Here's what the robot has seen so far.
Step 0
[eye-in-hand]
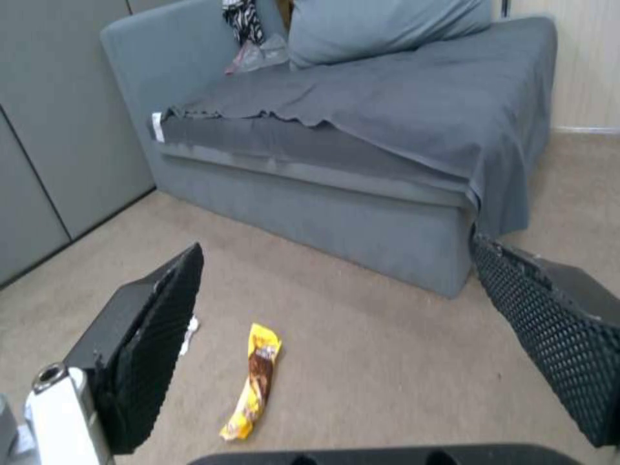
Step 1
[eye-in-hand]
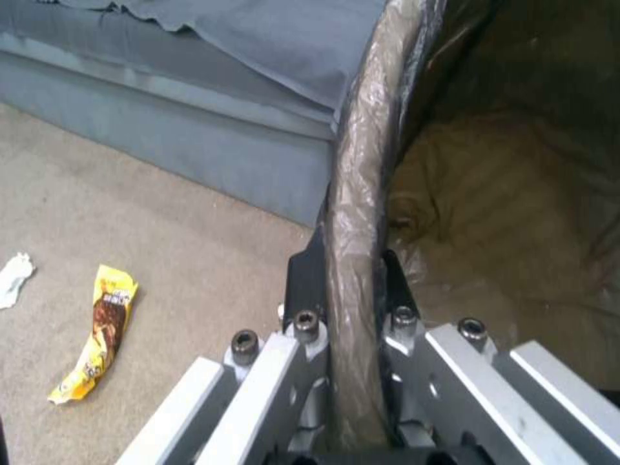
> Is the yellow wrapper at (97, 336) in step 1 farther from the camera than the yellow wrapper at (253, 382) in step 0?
No.
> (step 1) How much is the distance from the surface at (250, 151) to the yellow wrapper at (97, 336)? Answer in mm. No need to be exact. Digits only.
374
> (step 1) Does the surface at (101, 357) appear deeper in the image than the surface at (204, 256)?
No.
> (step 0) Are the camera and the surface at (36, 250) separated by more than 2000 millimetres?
No.
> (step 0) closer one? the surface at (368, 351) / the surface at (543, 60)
surface at (368, 351)
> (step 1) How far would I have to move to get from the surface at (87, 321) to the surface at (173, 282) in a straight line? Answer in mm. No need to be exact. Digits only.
152
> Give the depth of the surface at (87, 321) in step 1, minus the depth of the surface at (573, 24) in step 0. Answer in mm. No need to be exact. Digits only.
-407
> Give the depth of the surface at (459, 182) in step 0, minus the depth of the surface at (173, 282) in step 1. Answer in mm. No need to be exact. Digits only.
-92
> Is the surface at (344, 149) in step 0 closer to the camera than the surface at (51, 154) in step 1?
Yes.
